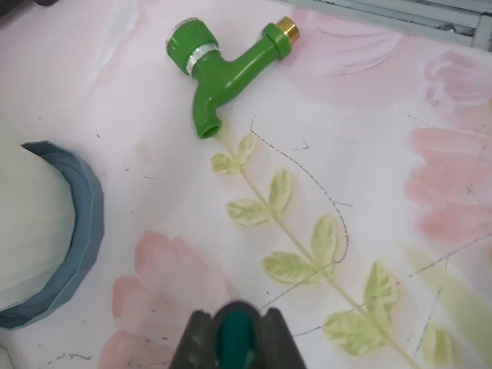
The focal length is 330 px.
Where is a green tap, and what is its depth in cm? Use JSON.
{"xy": [222, 77], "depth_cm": 25.2}
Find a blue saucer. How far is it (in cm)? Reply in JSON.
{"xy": [25, 313], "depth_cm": 24.8}
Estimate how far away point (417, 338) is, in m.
0.187
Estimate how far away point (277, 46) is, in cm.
24.8
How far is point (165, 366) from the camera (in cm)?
21.9
